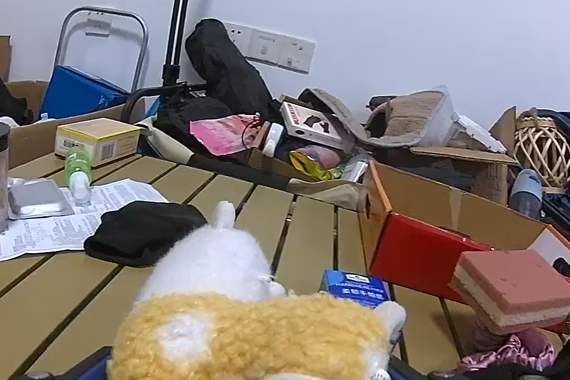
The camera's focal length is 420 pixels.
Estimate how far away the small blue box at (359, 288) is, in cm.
34.6
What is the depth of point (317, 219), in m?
0.515
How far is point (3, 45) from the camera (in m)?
1.086
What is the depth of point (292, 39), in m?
0.998
